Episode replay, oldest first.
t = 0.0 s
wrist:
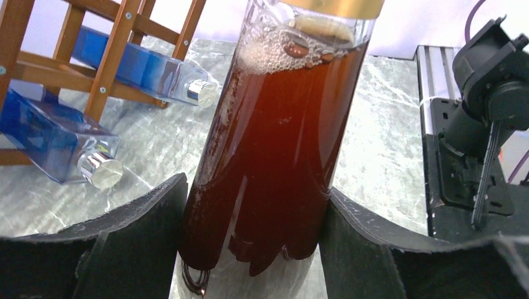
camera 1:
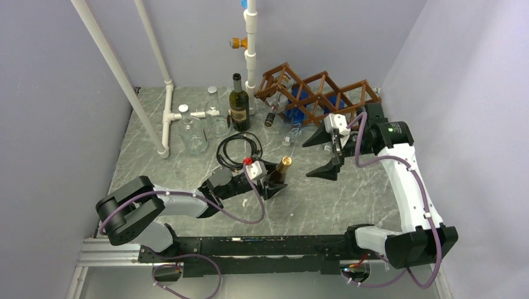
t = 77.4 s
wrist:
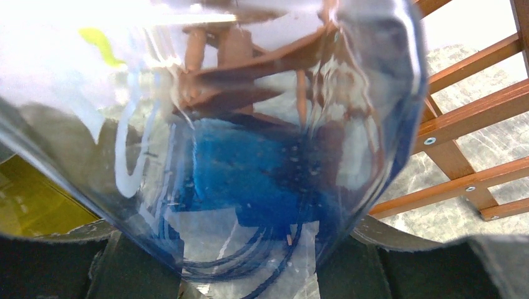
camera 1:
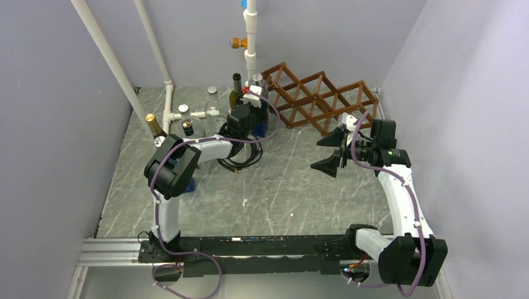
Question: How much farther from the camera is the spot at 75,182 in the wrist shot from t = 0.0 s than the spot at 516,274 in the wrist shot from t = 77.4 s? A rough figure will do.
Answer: 26 cm.

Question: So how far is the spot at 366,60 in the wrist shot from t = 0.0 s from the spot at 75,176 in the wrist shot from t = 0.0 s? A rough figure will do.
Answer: Around 52 cm.

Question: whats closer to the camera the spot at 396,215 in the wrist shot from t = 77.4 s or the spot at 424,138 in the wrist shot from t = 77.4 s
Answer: The spot at 424,138 in the wrist shot from t = 77.4 s.

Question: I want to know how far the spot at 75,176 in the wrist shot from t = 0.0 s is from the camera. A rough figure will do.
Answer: Around 28 cm.

